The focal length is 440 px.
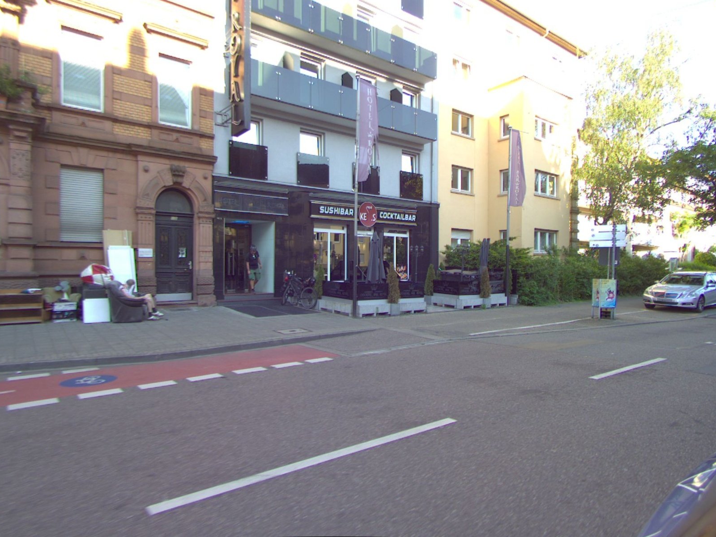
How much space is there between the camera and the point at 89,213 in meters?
12.6

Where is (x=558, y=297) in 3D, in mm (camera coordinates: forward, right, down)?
(20177, 8871, 1250)

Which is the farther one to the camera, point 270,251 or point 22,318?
point 270,251

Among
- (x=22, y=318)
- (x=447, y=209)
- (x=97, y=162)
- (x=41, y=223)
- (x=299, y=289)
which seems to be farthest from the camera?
(x=447, y=209)

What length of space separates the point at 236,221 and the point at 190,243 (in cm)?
277

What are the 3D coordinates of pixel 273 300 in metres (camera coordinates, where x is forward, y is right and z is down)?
(15.75, -3.02, 1.09)

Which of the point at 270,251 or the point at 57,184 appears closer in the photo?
the point at 57,184

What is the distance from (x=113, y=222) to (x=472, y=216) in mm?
16926

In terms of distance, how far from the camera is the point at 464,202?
904 inches

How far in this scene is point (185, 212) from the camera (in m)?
14.3

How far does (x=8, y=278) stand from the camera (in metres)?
10.3

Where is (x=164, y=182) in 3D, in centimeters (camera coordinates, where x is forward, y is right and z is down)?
(1363, -606, -259)

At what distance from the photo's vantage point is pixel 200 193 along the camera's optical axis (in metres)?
14.3

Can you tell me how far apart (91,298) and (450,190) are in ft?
54.6

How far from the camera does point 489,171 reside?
2425 cm

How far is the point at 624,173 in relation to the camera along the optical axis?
23338 millimetres

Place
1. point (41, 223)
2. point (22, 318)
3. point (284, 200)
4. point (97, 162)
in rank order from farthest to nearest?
point (284, 200), point (97, 162), point (41, 223), point (22, 318)

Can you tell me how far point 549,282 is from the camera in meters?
19.5

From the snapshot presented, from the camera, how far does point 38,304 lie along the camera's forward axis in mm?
11449

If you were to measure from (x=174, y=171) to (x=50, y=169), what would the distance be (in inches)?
130

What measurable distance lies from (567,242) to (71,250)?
940 inches

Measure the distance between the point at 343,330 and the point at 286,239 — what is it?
6682 millimetres

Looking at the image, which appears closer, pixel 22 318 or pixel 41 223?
pixel 22 318
